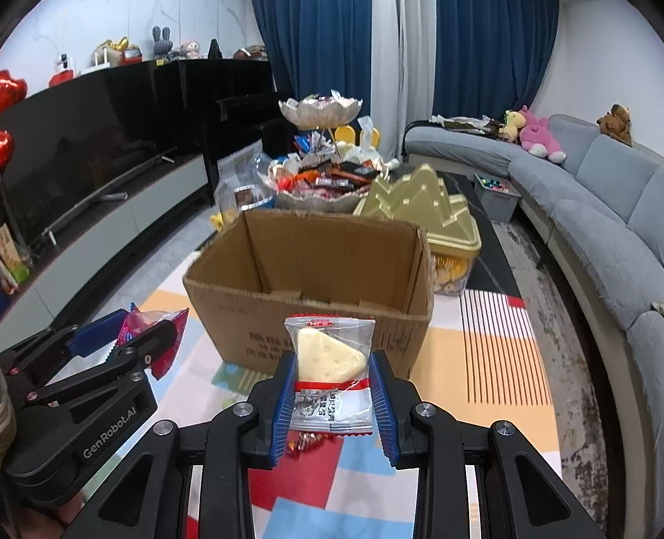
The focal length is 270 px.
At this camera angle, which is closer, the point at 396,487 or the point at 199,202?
the point at 396,487

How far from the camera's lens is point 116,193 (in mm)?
1093

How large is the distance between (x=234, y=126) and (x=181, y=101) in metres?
0.453

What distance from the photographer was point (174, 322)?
0.152 meters

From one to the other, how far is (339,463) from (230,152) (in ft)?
6.689

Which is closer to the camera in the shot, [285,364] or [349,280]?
[285,364]

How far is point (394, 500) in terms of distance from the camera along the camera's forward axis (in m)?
0.192

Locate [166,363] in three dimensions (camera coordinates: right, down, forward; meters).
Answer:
(-0.106, 0.058, 0.143)

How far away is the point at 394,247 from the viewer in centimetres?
32.4

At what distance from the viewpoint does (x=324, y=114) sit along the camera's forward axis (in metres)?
0.515

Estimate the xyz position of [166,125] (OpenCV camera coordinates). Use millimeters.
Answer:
(-1111, -990, 1406)

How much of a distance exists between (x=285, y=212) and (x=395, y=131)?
7.613ft

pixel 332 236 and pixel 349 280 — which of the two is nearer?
pixel 332 236

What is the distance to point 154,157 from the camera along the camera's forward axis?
4.601 ft

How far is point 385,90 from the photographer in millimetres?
2013

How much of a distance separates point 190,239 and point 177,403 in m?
1.326

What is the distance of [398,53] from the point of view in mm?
1779
